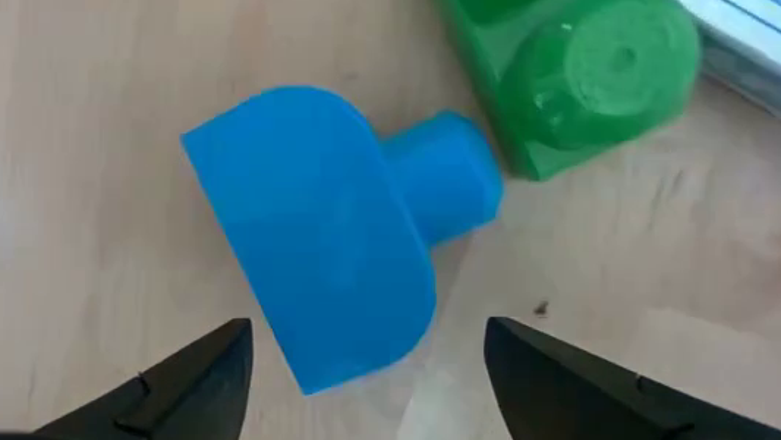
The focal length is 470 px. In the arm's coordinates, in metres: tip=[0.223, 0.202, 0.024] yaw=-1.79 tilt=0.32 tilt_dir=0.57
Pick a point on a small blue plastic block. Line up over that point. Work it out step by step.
Small blue plastic block: pixel (312, 231)
Going straight down, the gripper lands at: (366, 336)
Offset right in the picture ≈ -0.010 m
Offset up in the picture ≈ 0.025 m
Picture right, in the arm's axes = (cos(yaw), sin(yaw)) = (cos(-1.79), sin(-1.79)) = (-0.217, -0.976)
Picture up, in the arm's axes = (-sin(yaw), cos(yaw)) = (0.976, -0.217)
Move = offset right × picture right + offset up × picture up = -0.010 × (-0.217, -0.976) + 0.025 × (0.976, -0.217) = (0.027, 0.004) m
Goal = tip + move = (0.223, 0.202) + (0.027, 0.004) = (0.250, 0.206) m
Length of the move = √(0.027² + 0.004²) = 0.027 m
Lined up to begin with (within 0.02 m)? 0.027 ≥ 0.02, so no
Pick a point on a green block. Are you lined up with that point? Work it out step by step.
Green block: pixel (575, 69)
Going straight down, the gripper lands at: (366, 336)
Offset right in the picture ≈ 0.037 m
Offset up in the picture ≈ 0.054 m
Picture right, in the arm's axes = (cos(yaw), sin(yaw)) = (cos(-1.79), sin(-1.79)) = (-0.217, -0.976)
Picture up, in the arm's axes = (-sin(yaw), cos(yaw)) = (0.976, -0.217)
Move = offset right × picture right + offset up × picture up = 0.037 × (-0.217, -0.976) + 0.054 × (0.976, -0.217) = (0.045, -0.048) m
Goal = tip + move = (0.223, 0.202) + (0.045, -0.048) = (0.268, 0.154) m
Length of the move = √(0.045² + (-0.048)²) = 0.066 m
Lined up (within 0.02 m)? 0.066 ≥ 0.02, so no
